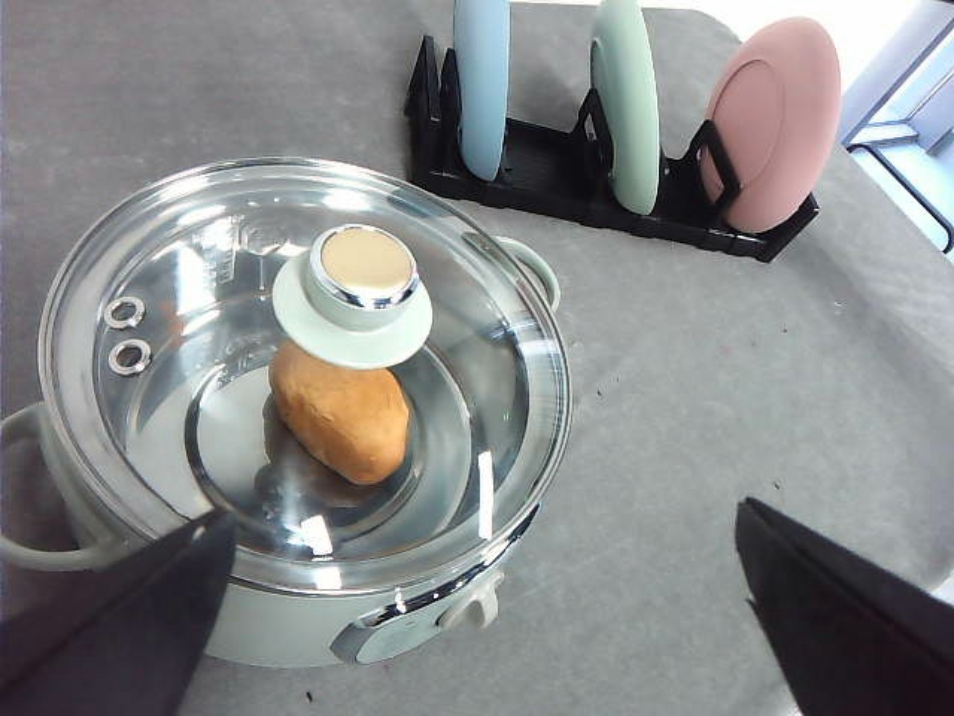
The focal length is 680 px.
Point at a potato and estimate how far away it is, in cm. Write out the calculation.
Pixel: (346, 413)
Opposite edges: (273, 398), (406, 436)
Apparent size = √((406 − 273)² + (436 − 398)²) = 138 px
Physical size ≈ 7.6 cm
Depth = focal length × physical size ÷ apparent size = 680 × 7.6 ÷ 138 = 37.4 cm
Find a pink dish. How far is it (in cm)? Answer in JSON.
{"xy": [772, 111], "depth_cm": 61.5}
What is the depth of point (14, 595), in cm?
34.1
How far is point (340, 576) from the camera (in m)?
0.278
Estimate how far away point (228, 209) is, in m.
0.370
